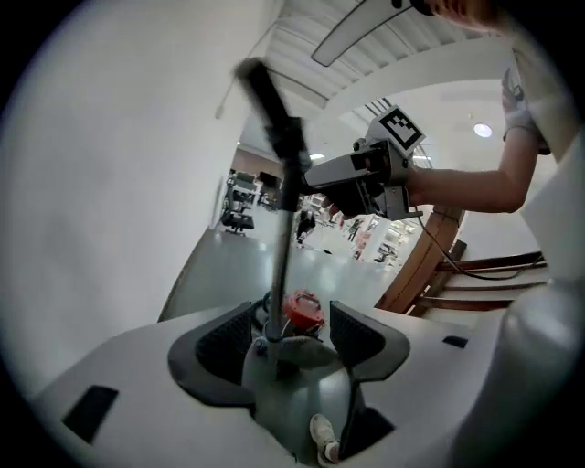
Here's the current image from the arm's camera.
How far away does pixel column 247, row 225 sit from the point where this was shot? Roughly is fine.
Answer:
89in
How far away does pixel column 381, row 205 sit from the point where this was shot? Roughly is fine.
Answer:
7in
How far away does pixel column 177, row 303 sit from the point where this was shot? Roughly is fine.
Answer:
29in
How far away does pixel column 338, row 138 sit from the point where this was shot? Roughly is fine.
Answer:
113in
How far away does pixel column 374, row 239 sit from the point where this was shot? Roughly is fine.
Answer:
130in
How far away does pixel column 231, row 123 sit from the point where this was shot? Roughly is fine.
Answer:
52in
